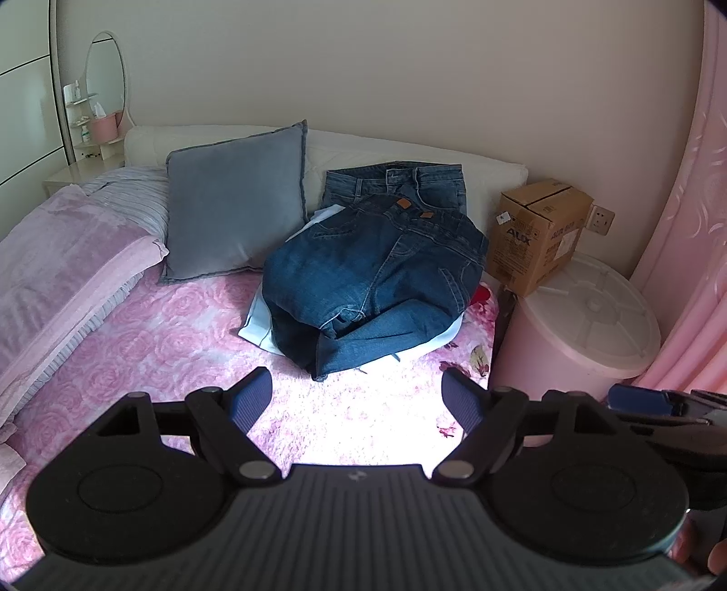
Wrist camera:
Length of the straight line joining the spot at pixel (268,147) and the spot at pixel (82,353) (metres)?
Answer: Approximately 0.713 metres.
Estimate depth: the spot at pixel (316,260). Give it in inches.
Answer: I'd estimate 25.9 inches.
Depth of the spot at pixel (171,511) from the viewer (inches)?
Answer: 1.7 inches, roughly.
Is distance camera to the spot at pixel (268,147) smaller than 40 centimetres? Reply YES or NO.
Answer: NO.
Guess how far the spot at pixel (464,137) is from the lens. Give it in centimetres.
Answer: About 90.1 centimetres from the camera.
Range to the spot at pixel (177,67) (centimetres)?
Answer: 98.8 centimetres.
